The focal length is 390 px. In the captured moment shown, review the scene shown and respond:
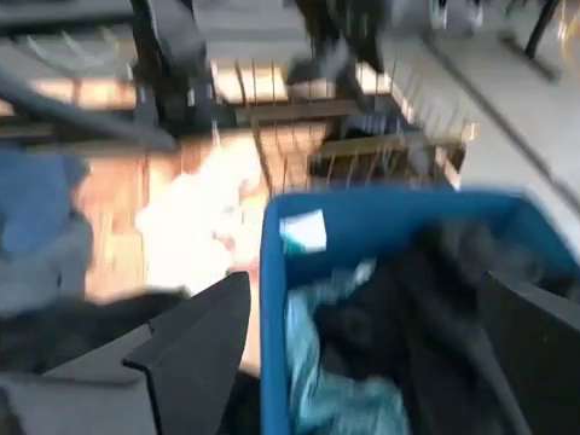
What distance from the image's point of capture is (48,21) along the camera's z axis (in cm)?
80.3

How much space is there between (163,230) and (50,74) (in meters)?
0.457

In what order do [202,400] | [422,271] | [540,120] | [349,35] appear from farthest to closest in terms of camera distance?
[540,120] → [349,35] → [422,271] → [202,400]

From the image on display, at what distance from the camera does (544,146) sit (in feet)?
6.718

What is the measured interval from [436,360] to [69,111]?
547mm

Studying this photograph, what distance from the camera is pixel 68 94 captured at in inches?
27.80

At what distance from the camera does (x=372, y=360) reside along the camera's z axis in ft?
1.046

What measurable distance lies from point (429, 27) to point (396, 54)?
558 mm

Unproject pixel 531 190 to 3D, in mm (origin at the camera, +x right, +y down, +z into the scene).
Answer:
(1189, -134, 1804)

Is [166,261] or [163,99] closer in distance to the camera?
[166,261]

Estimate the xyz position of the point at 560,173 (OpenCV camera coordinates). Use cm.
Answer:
(141.1, -23.1, 189.2)

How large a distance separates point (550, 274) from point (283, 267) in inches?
9.79

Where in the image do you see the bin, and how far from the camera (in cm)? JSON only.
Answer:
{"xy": [399, 218], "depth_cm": 40.4}

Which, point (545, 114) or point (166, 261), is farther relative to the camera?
point (545, 114)

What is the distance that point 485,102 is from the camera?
2.332 meters

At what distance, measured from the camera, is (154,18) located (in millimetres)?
510

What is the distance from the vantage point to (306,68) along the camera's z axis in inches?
15.72

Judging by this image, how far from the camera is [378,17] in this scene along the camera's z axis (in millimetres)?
400
